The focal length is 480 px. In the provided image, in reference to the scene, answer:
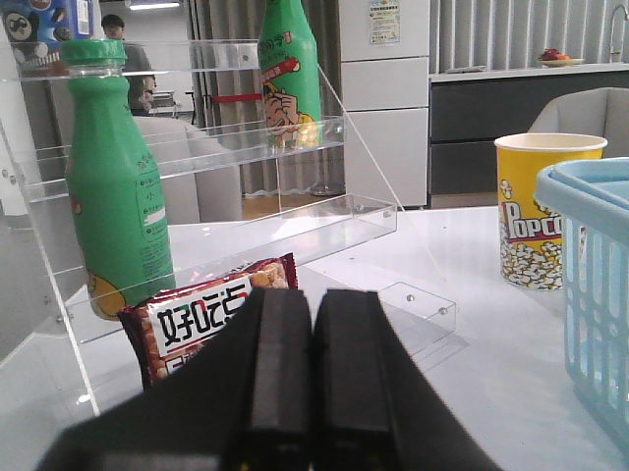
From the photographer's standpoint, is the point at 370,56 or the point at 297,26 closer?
the point at 297,26

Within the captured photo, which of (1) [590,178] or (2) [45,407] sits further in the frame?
(2) [45,407]

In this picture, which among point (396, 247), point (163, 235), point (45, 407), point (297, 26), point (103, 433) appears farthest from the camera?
point (396, 247)

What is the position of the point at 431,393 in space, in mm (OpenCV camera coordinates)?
(19, 30, 80)

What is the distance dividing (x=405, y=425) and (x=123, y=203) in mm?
318

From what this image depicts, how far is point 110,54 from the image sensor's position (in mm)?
330

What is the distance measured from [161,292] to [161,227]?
0.051 m

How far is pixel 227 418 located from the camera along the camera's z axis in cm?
6.8

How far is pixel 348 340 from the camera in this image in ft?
0.298

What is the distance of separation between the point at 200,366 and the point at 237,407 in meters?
0.013

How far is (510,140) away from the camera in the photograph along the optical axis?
1.998ft

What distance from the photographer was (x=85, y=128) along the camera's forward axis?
0.340 meters

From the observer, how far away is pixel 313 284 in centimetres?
65.6

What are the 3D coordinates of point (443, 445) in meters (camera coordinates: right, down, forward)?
(0.018, 0.032, 0.068)

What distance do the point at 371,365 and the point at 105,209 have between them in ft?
1.011

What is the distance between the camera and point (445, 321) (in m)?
0.535

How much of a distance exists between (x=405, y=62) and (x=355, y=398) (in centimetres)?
342.6

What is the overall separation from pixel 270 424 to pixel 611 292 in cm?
33.3

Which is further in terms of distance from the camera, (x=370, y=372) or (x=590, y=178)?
(x=590, y=178)

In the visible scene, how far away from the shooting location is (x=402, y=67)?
328.9 cm

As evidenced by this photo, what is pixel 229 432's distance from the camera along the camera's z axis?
65mm

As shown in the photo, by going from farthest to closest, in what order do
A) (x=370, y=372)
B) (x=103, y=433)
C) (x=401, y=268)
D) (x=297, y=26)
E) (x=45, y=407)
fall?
1. (x=401, y=268)
2. (x=297, y=26)
3. (x=45, y=407)
4. (x=370, y=372)
5. (x=103, y=433)

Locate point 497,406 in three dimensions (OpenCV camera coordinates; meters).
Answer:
(0.151, 0.160, 0.403)
